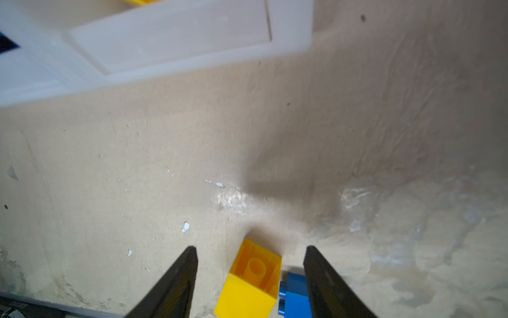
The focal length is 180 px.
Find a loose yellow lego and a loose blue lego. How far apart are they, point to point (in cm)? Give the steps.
Loose yellow lego: pixel (253, 283), depth: about 10.9 cm
Loose blue lego: pixel (294, 297), depth: about 12.0 cm
Difference in the image plane: about 3.2 cm
Depth difference = 12.0 - 10.9 = 1.1 cm
Straight-line distance = sqrt(difference in the image plane^2 + depth difference^2) = sqrt(3.2^2 + 1.1^2) = 3.4 cm
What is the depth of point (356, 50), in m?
0.092
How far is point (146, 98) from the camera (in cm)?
13.4
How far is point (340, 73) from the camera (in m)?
0.097
